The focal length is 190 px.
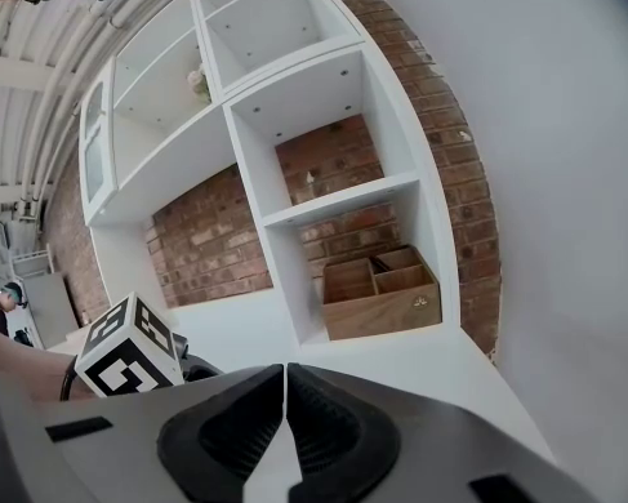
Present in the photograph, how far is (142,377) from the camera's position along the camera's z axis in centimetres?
9.2

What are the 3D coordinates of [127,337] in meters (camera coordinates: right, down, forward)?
(-0.128, 0.058, 0.090)

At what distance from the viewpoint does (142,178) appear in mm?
406

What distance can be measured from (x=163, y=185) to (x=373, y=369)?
0.72 meters

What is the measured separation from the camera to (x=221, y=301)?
640 millimetres

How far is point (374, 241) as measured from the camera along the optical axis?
0.59 meters

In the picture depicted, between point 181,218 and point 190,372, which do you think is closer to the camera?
point 190,372

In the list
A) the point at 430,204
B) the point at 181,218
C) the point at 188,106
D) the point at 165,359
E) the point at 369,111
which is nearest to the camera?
the point at 165,359

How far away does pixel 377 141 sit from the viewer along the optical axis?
43.2 centimetres

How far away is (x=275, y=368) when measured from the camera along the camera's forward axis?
9.4 centimetres

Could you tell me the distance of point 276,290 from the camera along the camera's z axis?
13.14 inches

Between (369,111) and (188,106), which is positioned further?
(188,106)

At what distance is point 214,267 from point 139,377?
2.247 ft

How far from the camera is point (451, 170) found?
20.75 inches

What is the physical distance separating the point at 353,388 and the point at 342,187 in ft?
1.91

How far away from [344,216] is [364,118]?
0.28 metres

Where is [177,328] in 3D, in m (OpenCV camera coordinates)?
(-0.583, 0.328, 0.673)

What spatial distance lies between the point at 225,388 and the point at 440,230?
0.32 m

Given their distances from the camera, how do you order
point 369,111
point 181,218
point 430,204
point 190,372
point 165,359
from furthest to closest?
1. point 181,218
2. point 369,111
3. point 430,204
4. point 190,372
5. point 165,359

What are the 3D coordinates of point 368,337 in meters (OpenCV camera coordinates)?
(0.097, 0.146, 0.317)

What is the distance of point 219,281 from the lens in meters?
0.72

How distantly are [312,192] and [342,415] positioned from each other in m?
0.60
